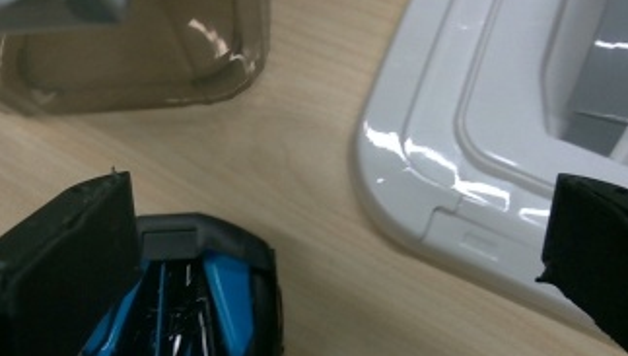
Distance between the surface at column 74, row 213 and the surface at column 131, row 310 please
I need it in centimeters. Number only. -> 6.9
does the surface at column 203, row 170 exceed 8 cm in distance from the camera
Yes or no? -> Yes
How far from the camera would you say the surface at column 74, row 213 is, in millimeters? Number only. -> 67
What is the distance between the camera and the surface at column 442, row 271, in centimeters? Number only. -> 16.1
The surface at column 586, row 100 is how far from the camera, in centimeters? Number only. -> 15.3
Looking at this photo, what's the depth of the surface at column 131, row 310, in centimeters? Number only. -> 12.5
